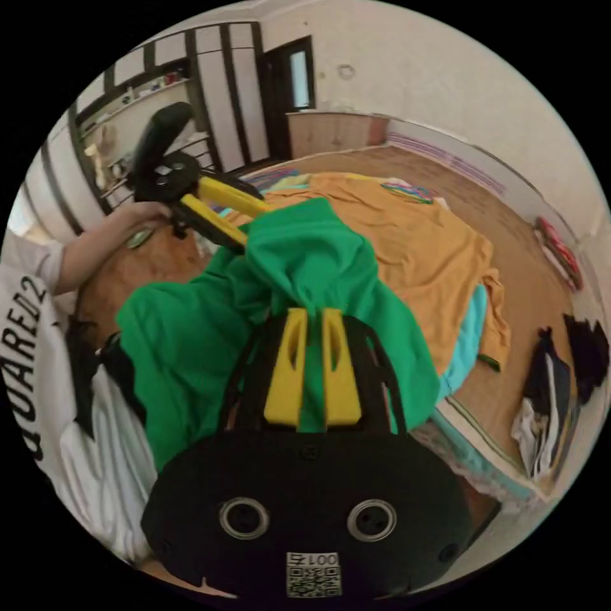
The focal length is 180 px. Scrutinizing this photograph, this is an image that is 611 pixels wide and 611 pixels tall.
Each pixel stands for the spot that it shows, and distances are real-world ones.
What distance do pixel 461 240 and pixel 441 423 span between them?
0.473 metres

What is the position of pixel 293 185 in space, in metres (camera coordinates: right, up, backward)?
(-0.057, 0.485, -0.603)

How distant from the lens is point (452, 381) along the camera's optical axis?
24.9cm

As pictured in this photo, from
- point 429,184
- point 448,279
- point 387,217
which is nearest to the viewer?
point 448,279

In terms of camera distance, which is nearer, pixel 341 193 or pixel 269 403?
pixel 269 403

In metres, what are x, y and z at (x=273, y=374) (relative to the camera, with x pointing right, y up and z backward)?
(-0.015, -0.028, -0.073)

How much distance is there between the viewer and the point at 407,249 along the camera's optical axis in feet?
1.172

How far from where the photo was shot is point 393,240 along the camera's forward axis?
376 millimetres

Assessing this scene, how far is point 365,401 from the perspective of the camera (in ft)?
0.206

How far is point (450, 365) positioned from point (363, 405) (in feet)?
1.044

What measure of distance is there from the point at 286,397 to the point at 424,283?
0.359m

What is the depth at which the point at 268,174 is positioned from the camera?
78.2 centimetres

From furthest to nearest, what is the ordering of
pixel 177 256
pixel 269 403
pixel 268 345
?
pixel 177 256
pixel 268 345
pixel 269 403

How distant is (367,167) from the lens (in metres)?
0.860

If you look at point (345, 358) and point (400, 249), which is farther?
point (400, 249)

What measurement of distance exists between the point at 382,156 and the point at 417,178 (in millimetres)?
517

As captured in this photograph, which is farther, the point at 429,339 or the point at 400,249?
the point at 400,249

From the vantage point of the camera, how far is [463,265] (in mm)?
338

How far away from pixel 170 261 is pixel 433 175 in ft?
7.790

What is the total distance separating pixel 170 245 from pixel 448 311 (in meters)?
2.267

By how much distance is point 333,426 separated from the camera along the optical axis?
0.188 feet

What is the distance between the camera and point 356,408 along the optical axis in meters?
0.060

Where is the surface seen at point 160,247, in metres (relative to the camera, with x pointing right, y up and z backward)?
(-1.675, 0.695, -1.544)
